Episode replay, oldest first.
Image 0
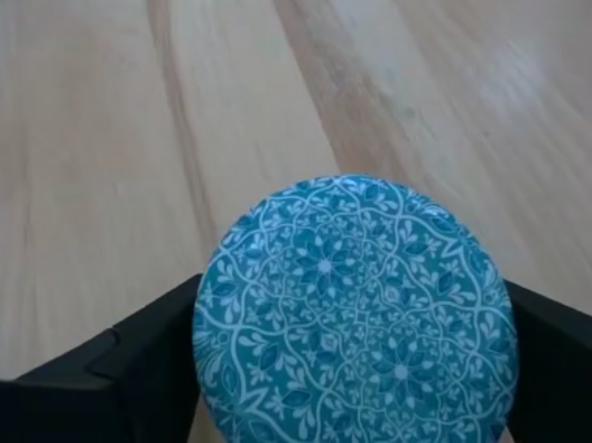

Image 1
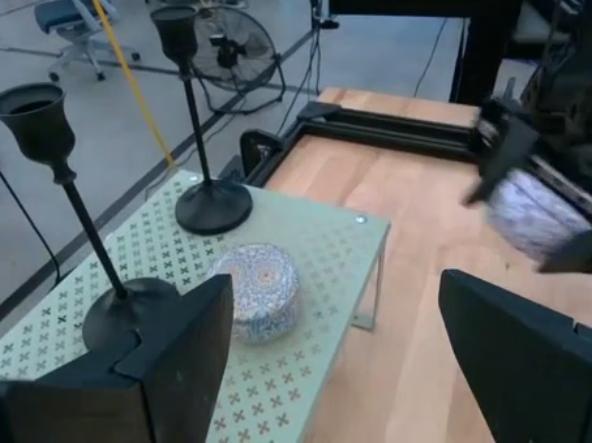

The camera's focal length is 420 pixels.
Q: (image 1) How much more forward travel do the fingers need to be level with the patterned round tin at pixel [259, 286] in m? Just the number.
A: 0.137
